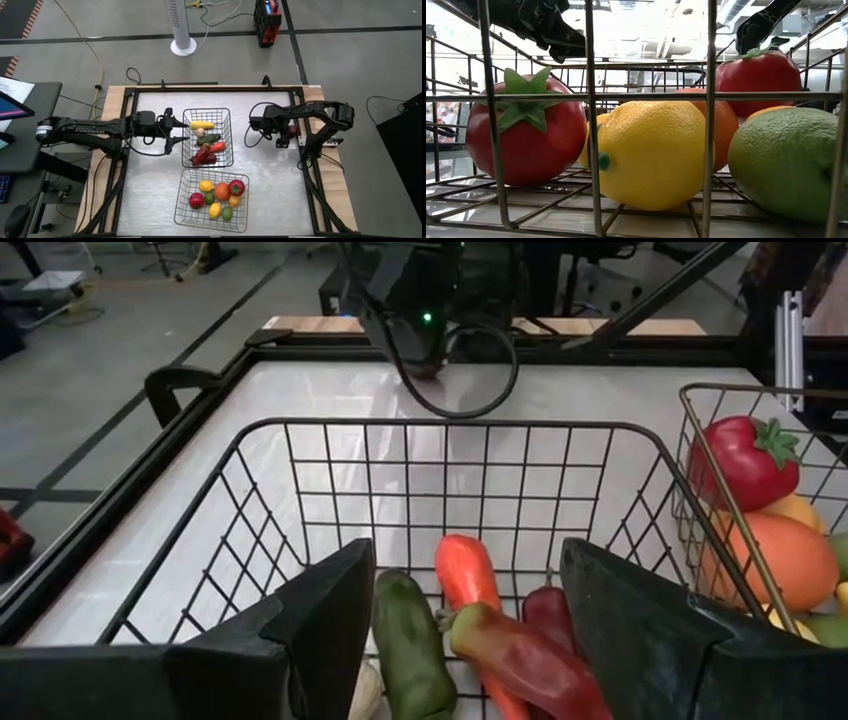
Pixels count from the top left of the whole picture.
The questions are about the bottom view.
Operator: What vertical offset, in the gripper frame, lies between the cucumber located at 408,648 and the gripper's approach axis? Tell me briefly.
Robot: 131 millimetres down in the tool frame.
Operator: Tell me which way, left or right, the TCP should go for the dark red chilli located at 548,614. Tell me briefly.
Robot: My answer: right.
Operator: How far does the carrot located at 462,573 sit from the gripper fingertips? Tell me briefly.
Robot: About 201 millimetres straight-line.
